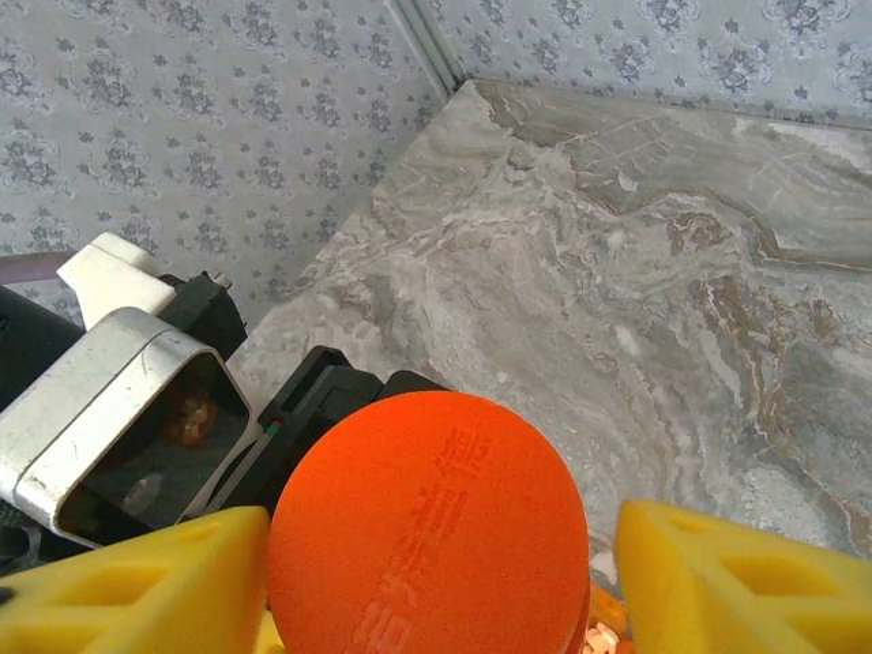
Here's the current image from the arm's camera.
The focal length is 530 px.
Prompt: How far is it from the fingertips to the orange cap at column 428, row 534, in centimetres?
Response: 1.4 cm

